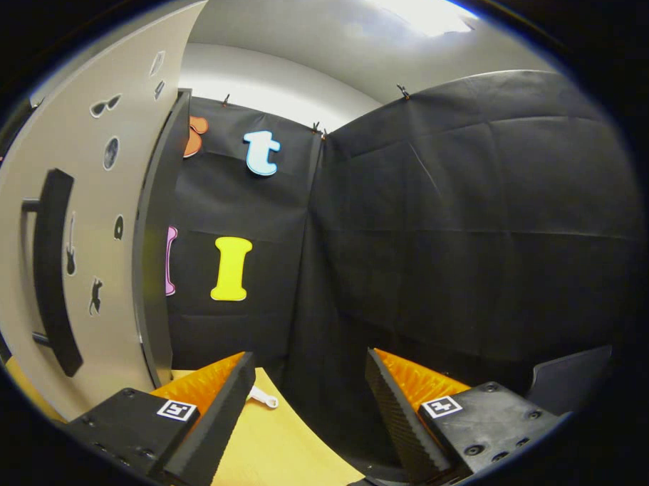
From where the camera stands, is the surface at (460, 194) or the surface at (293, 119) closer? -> The surface at (460, 194).
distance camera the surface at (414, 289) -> 625 millimetres.
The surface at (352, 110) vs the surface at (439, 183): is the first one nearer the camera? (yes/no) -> No.
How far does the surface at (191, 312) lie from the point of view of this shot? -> 752 millimetres.
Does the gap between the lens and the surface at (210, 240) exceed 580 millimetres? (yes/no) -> Yes.
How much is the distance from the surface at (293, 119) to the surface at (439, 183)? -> 902 millimetres.
